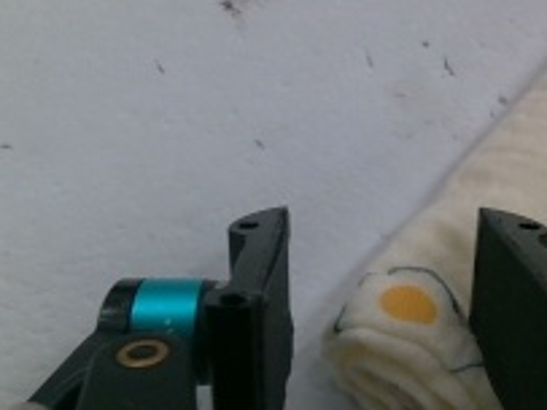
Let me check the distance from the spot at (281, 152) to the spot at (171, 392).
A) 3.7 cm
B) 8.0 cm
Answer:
B
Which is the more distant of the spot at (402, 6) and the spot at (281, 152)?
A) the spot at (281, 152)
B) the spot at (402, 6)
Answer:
B
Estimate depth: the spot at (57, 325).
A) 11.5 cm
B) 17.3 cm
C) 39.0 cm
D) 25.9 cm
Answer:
A
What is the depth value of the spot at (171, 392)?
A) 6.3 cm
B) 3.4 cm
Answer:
A
